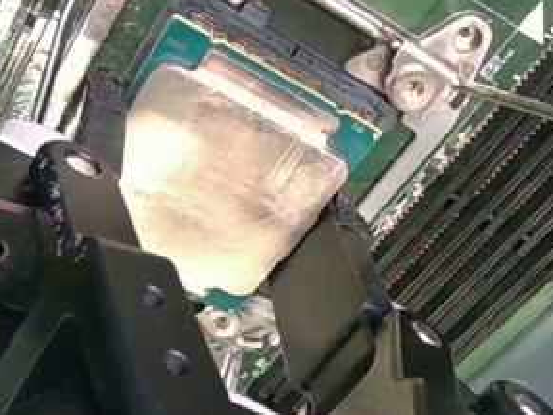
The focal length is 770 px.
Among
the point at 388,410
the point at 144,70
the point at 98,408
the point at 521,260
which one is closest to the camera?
the point at 98,408

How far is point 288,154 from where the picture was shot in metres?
0.142

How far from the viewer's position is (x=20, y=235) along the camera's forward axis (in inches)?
3.93

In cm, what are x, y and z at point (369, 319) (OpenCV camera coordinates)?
(1.5, 1.8, 12.8)

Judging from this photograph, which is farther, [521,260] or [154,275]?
[521,260]

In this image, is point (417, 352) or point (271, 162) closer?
point (417, 352)

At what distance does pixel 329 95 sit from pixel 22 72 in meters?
0.061

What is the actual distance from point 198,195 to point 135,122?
19 mm

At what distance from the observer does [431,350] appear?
119mm

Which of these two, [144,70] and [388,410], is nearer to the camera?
[388,410]

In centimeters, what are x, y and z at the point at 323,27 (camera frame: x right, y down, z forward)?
(0.9, -3.5, 15.0)

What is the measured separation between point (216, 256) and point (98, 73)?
0.043 m

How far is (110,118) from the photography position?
5.08 inches

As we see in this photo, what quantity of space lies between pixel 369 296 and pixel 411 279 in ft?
0.184

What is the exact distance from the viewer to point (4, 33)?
0.472 ft

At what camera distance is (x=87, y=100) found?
0.431 ft

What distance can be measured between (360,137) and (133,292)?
0.076 metres

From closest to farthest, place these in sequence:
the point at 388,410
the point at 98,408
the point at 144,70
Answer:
the point at 98,408
the point at 388,410
the point at 144,70

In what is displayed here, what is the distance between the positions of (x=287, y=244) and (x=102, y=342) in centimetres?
7.9

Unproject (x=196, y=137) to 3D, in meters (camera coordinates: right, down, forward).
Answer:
(-0.015, -0.013, 0.138)

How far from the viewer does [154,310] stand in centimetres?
8.3

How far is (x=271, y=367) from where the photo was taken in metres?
0.198

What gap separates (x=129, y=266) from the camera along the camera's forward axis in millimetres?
88
